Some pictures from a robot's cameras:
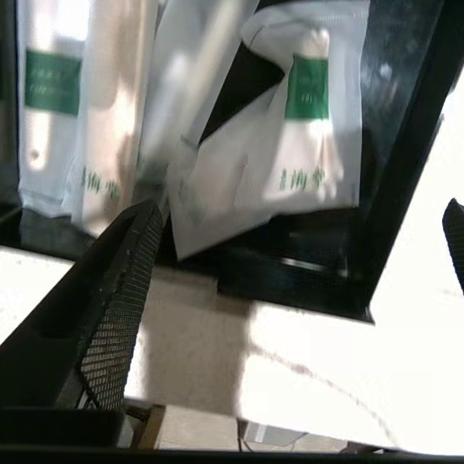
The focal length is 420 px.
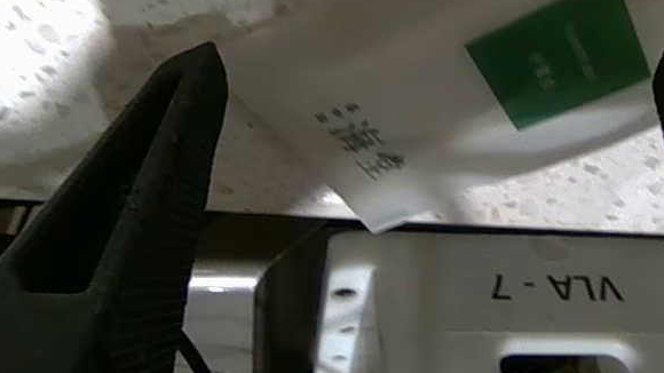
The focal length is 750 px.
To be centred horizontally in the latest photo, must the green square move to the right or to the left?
left
